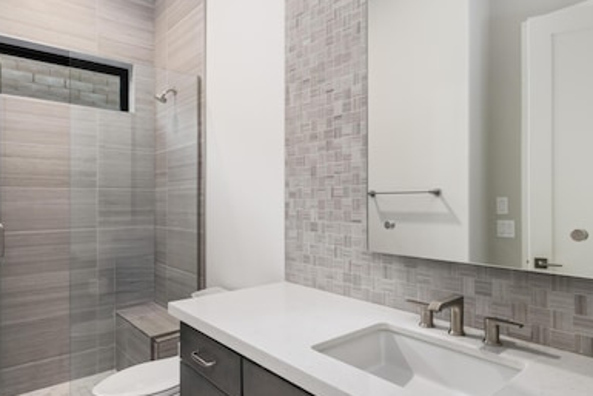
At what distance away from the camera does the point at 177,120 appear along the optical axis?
242 cm

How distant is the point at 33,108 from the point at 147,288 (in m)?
1.31

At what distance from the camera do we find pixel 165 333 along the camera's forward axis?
208cm

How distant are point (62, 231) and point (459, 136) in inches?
96.3

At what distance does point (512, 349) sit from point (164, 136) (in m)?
2.07

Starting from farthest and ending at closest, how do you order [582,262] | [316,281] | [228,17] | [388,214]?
[228,17] → [316,281] → [388,214] → [582,262]

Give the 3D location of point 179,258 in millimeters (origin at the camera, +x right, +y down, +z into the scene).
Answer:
(-692, 356, 2371)

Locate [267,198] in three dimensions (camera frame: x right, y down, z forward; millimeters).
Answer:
(-140, 1, 1915)

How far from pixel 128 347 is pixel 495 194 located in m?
2.00

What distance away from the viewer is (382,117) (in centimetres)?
139

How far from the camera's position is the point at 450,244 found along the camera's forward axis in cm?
119

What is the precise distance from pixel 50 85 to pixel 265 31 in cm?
159

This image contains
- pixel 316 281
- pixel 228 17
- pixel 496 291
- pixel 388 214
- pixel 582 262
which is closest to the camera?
pixel 582 262

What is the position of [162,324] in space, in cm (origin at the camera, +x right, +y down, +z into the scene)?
(-73, 69, 218)

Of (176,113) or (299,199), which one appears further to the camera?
(176,113)

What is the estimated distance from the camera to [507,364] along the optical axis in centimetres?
93

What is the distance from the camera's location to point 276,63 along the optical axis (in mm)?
1860

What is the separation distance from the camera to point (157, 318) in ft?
7.41

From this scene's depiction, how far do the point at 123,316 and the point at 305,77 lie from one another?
1636 millimetres

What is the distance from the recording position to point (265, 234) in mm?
1918

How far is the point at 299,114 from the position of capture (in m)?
1.72

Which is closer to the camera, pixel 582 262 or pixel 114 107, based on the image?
pixel 582 262

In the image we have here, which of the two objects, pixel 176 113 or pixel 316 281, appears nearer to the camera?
pixel 316 281
